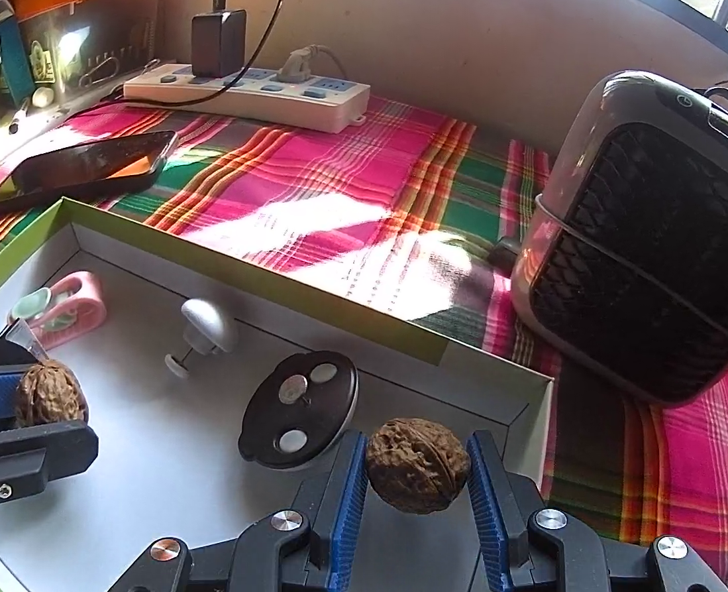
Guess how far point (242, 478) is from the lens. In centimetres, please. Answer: Approximately 12.3 cm
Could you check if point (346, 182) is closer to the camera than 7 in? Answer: No
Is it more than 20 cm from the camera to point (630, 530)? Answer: No
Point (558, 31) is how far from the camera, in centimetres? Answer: Approximately 30.2 cm
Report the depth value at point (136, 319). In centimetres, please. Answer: Approximately 16.1 cm
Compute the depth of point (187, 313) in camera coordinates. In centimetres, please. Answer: Approximately 13.7 cm
